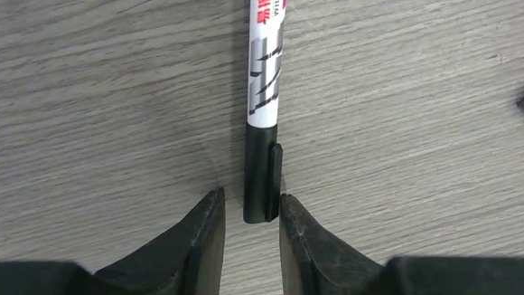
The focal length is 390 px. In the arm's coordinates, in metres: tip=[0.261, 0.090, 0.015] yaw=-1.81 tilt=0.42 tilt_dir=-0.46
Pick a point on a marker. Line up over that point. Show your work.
Marker: at (264, 190)
Going straight down, the gripper lands at: (250, 201)
Gap right in the picture ≈ 0.005 m
Gap up in the picture ≈ 0.006 m
Picture right, in the arm's axes = (cos(yaw), sin(yaw)) = (cos(-1.81), sin(-1.81)) = (-0.237, -0.972)
Picture up, in the arm's axes = (-sin(yaw), cos(yaw)) = (0.972, -0.237)
Move = gap right × picture right + gap up × picture up = 0.005 × (-0.237, -0.972) + 0.006 × (0.972, -0.237) = (0.005, -0.006) m
Goal = tip + move = (0.261, 0.090) + (0.005, -0.006) = (0.266, 0.084) m
Length of the move = √(0.005² + (-0.006)²) = 0.008 m
Lined up to begin with (within 0.02 m)? 0.008 < 0.02, so yes
